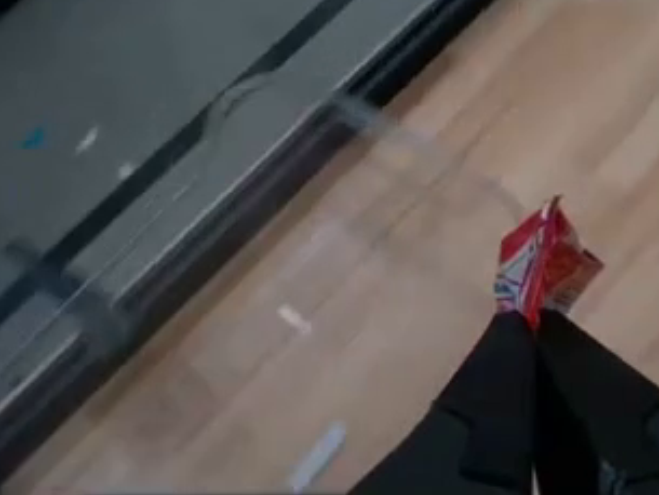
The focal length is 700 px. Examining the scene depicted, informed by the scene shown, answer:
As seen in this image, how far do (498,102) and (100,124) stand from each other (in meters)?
1.633

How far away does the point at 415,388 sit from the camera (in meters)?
0.337

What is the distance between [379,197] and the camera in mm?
397

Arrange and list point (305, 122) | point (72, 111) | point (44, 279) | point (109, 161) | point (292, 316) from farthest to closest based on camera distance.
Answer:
1. point (72, 111)
2. point (109, 161)
3. point (44, 279)
4. point (305, 122)
5. point (292, 316)

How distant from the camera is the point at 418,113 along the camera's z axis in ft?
1.369

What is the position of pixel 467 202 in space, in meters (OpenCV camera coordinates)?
(0.076, -0.025, 0.375)

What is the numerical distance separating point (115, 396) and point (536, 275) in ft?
1.093

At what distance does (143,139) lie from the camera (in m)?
1.794

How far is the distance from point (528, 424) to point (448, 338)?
27.8cm

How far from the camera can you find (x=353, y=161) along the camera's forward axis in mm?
417

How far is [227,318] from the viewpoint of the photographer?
39.5 cm

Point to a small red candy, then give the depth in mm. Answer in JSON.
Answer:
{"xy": [541, 258], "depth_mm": 107}

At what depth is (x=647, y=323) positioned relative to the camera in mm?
309

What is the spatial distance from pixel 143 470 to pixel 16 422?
0.247 ft

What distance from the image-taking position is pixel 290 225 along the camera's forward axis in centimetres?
41.0

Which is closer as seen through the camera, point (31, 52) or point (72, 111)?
point (72, 111)

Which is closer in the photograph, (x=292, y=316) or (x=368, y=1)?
(x=292, y=316)

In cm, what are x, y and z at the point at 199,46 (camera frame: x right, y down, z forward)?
(-32.9, -52.5, 189.2)
